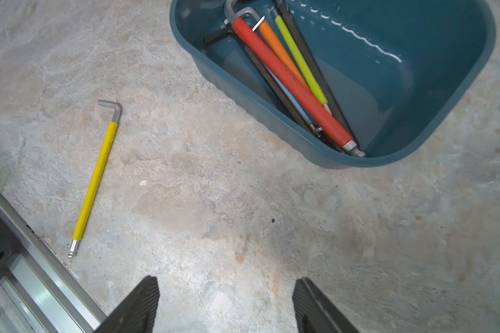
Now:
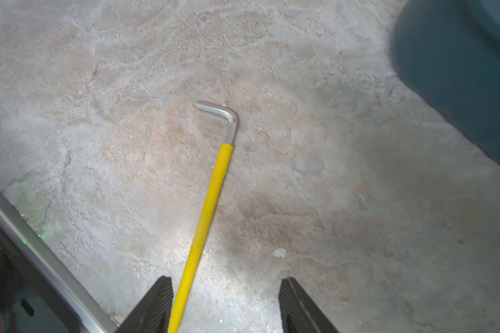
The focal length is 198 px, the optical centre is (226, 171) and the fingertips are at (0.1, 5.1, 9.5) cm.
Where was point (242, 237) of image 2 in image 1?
[122, 177]
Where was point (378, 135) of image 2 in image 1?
[196, 108]
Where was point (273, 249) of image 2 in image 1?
[139, 181]
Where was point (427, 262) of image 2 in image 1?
[222, 177]
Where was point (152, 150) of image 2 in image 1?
[73, 132]
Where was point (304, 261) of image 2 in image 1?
[156, 185]
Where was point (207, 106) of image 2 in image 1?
[103, 102]
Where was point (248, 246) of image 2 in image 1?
[125, 181]
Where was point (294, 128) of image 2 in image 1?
[152, 110]
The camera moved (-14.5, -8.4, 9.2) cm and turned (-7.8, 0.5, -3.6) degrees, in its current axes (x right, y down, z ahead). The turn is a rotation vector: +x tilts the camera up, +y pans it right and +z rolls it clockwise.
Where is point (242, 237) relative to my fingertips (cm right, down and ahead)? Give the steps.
Same point in image 1: (122, 177)
Lens distortion: small
Corrected for the turn = (122, 177) rotated by (7.8, -0.5, 3.6) degrees = (120, 143)
Parallax in x = 120 - 242 = -122 px
Pixels from centre = 120 - 226 = -106 px
Depth = (focal length * move right - pixels from centre * move ahead) / parallax = (198 * (-14.5) - (-106) * 9.2) / (-122) = (-2871 - (-975.2)) / (-122) = -1895.8 / (-122) = 15.5 cm
Right of the camera ~ 1.3 cm
Down from the camera ~ 4.9 cm
From the fingertips = (right, down, depth) - fingertips = (1.3, 4.9, 15.5) - (0.1, 5.1, 9.5) = (1.2, -0.2, 6.0) cm
Would closing now pinch that exact spot? no
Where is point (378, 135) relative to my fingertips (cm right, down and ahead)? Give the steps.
Same point in image 1: (196, 108)
Lens distortion: small
Corrected for the turn = (196, 108) rotated by (7.8, -0.5, 3.6) degrees = (198, 75)
Parallax in x = 198 - 378 = -180 px
Pixels from centre = 198 - 226 = -28 px
Depth = (focal length * move right - pixels from centre * move ahead) / parallax = (198 * (-14.5) - (-28) * 9.2) / (-180) = (-2871 - (-257.6)) / (-180) = -2613.4 / (-180) = 14.5 cm
Right of the camera ~ 11.2 cm
Down from the camera ~ -2.5 cm
From the fingertips = (right, down, depth) - fingertips = (11.2, -2.5, 14.5) - (0.1, 5.1, 9.5) = (11.1, -7.6, 5.0) cm
Would closing now pinch that exact spot? no
